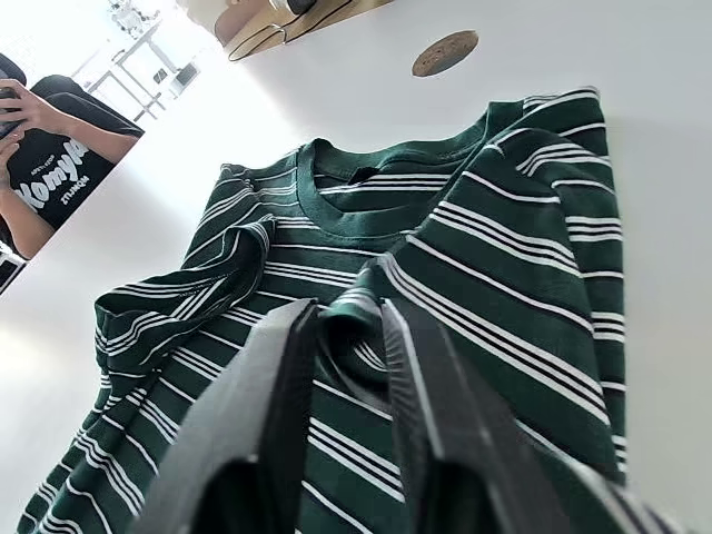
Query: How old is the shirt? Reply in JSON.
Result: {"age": null, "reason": "can't tell from the photo"}
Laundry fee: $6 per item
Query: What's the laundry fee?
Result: $6 per item
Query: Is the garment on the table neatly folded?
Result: No, it is spread out unevenly with its sleeves bunched up.
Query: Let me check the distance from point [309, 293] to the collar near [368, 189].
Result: Approximately 2.9 inches.
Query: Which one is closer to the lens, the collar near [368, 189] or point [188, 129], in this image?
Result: The collar near [368, 189].
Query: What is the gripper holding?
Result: Fabric of a striped green shirt
